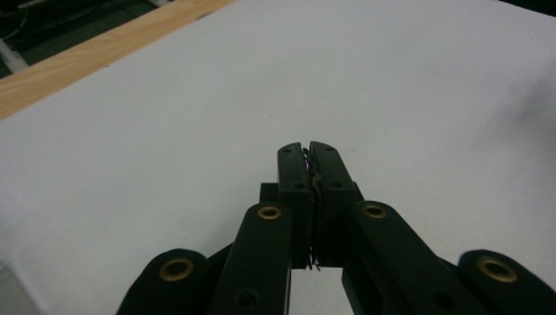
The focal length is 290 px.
Q: The point at column 369, row 32: how much farther than the point at column 140, row 246 in centimeters? Number only.
A: 14.1
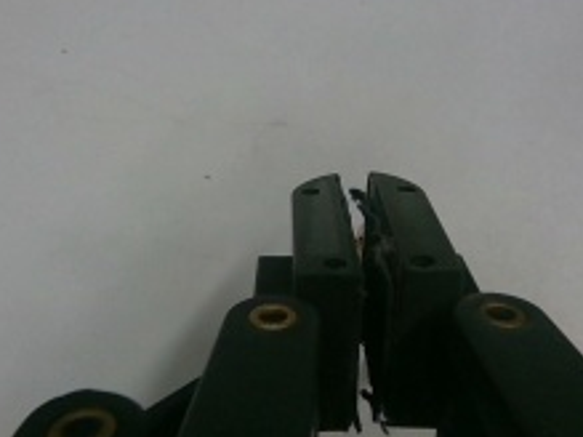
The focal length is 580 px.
Q: The point at column 174, row 59: how much farther than the point at column 539, row 371 in centimeters? Number only.
A: 12.1
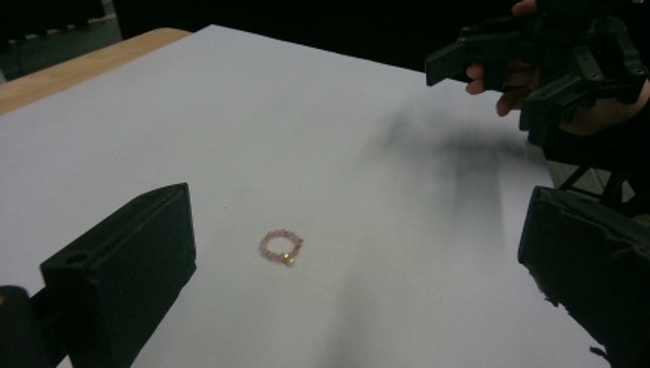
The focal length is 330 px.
Q: The point at column 82, row 45: how much farther than the point at column 140, row 335 in centimeters? Number only.
A: 168.9
